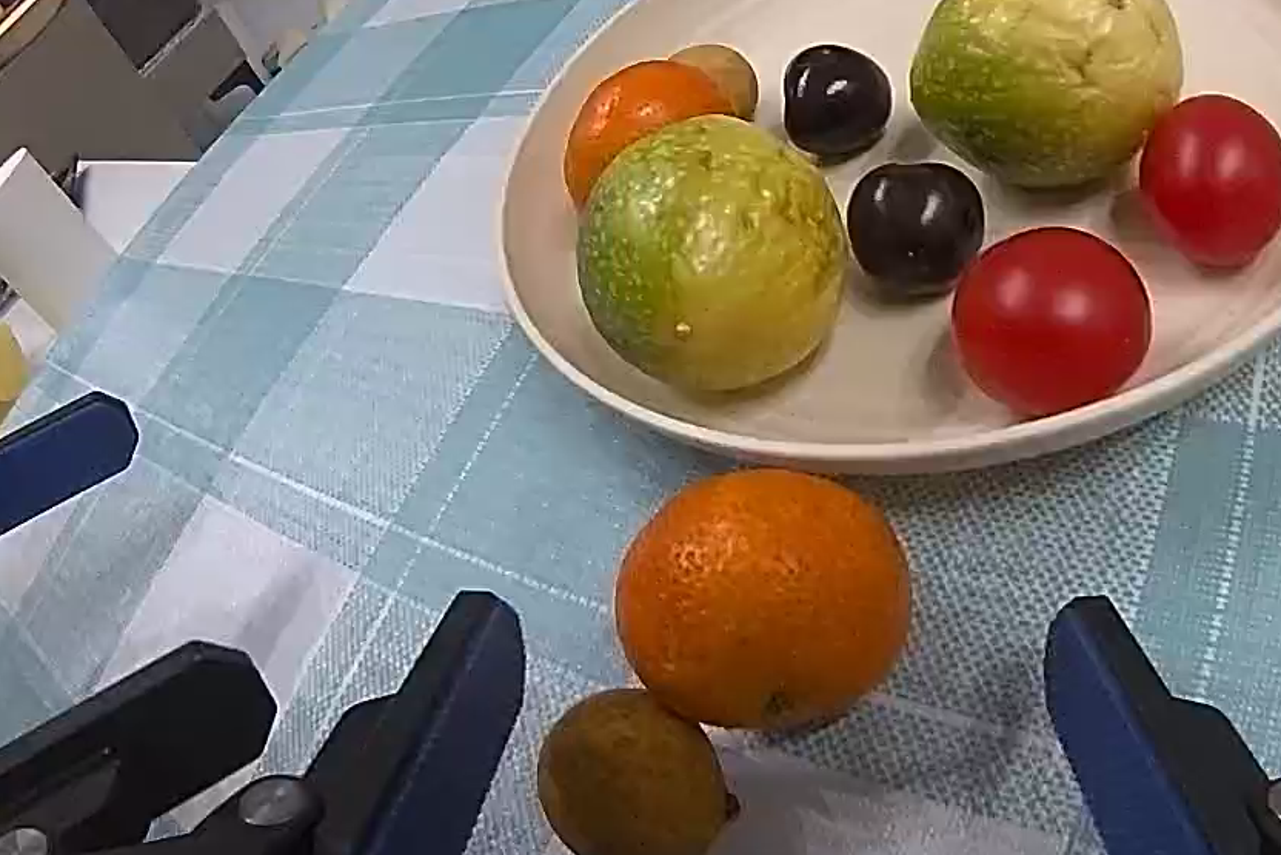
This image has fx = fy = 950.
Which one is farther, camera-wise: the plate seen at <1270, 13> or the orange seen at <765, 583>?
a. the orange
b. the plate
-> b.
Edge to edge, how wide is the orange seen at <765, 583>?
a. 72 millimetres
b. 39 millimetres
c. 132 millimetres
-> b.
